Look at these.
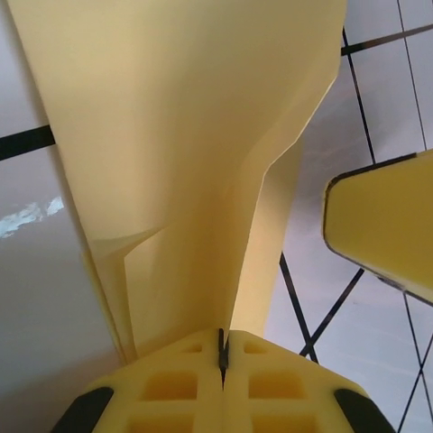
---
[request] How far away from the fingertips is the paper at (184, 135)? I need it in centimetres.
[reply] 5.7 cm
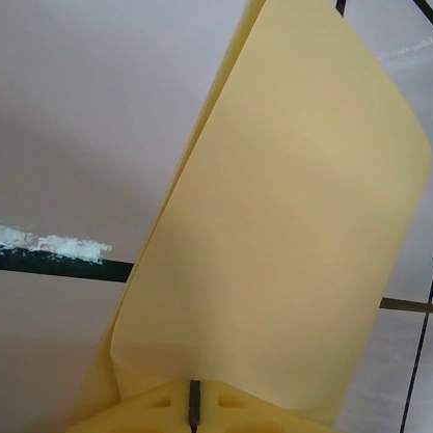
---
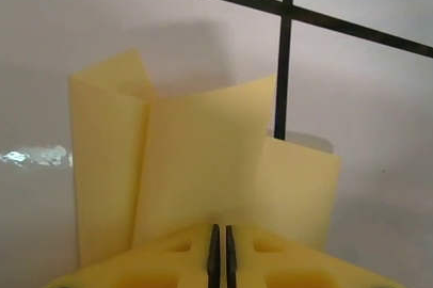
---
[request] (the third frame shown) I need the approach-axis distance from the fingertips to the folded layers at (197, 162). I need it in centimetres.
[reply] 0.8 cm
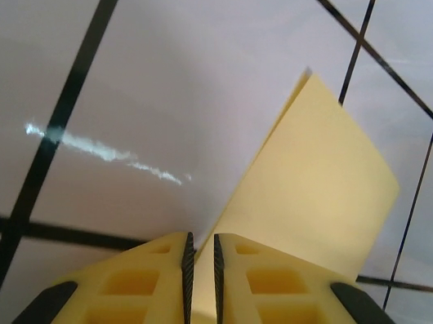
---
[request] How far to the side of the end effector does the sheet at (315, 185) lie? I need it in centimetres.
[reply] right 4.6 cm
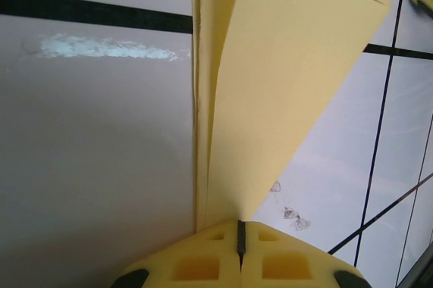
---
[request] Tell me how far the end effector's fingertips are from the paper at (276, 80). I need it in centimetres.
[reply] 5.0 cm
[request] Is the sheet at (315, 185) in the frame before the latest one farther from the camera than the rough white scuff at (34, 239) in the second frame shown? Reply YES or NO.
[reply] YES
